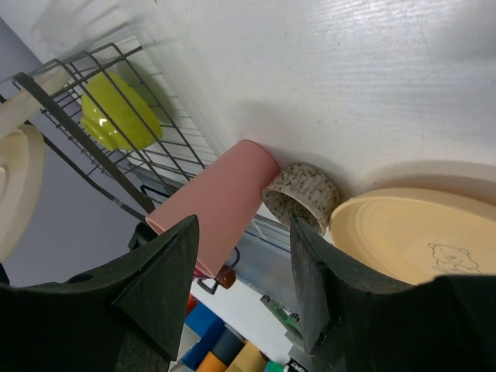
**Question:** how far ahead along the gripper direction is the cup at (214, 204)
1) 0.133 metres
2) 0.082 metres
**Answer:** 2

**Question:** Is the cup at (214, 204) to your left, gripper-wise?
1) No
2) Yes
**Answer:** 2

